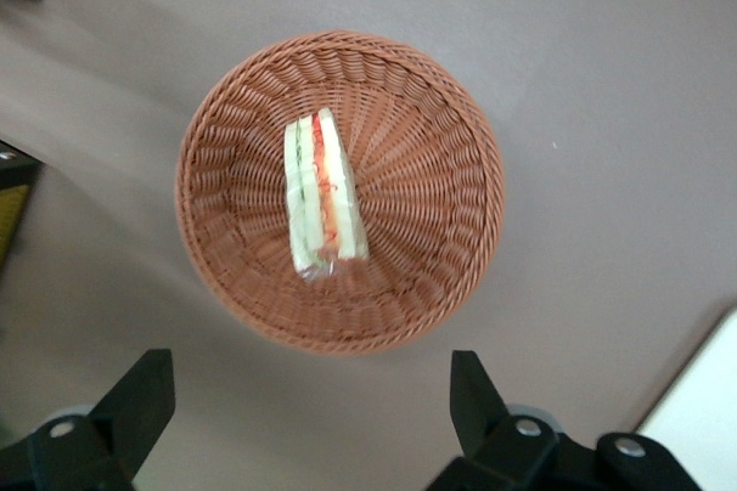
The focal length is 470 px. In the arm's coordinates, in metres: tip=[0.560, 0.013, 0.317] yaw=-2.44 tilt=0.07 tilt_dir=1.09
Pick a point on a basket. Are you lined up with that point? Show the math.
Basket: pixel (433, 170)
Spot straight below the gripper: (349, 224)
Error right in the picture ≈ 0.074 m
Error up in the picture ≈ 0.029 m
Picture right, in the arm's axes = (cos(yaw), sin(yaw)) = (cos(-2.44), sin(-2.44)) = (-0.764, -0.645)
Picture up, in the arm's axes = (-sin(yaw), cos(yaw)) = (0.645, -0.764)
Move = error right · picture right + error up · picture up = 0.074 · (-0.764, -0.645) + 0.029 · (0.645, -0.764) = (-0.038, -0.070) m
Target = tip + move = (0.560, 0.013) + (-0.038, -0.070) = (0.522, -0.057) m
Distance to move = √((-0.038)² + (-0.070)²) = 0.080 m
Lined up (within 0.02 m)? 0.080 ≥ 0.02, so no
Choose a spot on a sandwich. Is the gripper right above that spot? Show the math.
Sandwich: pixel (321, 195)
Spot straight below the gripper: (349, 224)
Error right in the picture ≈ -0.024 m
Error up in the picture ≈ 0.020 m
Picture right, in the arm's axes = (cos(yaw), sin(yaw)) = (cos(-2.44), sin(-2.44)) = (-0.764, -0.645)
Picture up, in the arm's axes = (-sin(yaw), cos(yaw)) = (0.645, -0.764)
Move = error right · picture right + error up · picture up = -0.024 · (-0.764, -0.645) + 0.020 · (0.645, -0.764) = (0.031, 0.000) m
Target = tip + move = (0.560, 0.013) + (0.031, 0.000) = (0.591, 0.013) m
Distance to move = √(0.031² + 0.000²) = 0.031 m
Lined up (within 0.02 m)? 0.031 ≥ 0.02, so no
